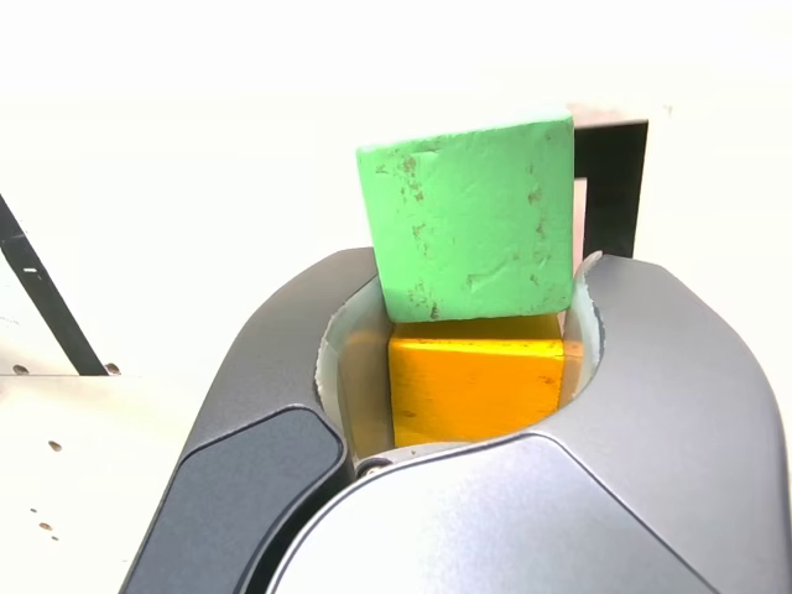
1. is the matte green cube thinner than 2.1 centimeters across
No
2. What distance separates the matte green cube from the camera? Round it.
Approximately 9 centimeters
